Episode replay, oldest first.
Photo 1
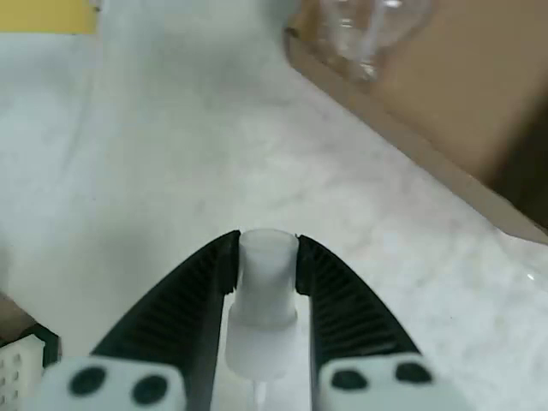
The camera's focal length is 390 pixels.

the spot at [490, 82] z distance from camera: 22.7 cm
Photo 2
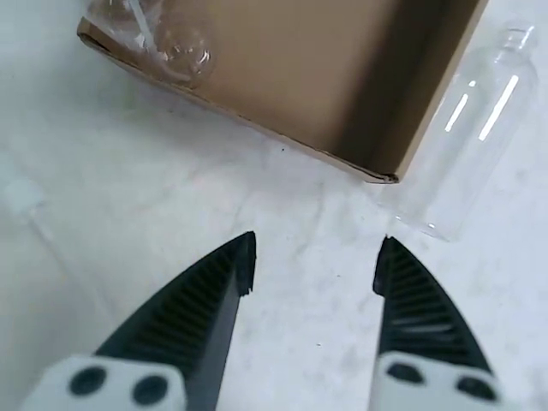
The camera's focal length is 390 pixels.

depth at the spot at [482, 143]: 23.2 cm
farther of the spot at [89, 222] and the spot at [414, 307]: The spot at [89, 222]
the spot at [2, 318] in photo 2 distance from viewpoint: 23.0 cm
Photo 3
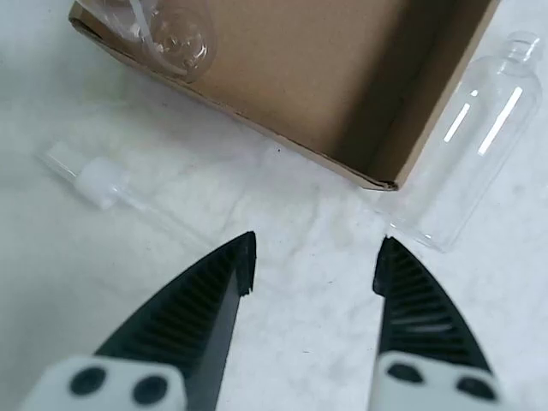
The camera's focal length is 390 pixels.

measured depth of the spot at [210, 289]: 10.6 cm
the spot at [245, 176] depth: 22.5 cm
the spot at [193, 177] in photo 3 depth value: 22.3 cm
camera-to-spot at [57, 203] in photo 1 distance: 23.5 cm
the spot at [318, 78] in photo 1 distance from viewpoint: 21.0 cm
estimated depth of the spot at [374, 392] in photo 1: 7.3 cm
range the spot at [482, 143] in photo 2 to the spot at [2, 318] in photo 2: 30.6 cm
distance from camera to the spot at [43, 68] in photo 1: 23.5 cm
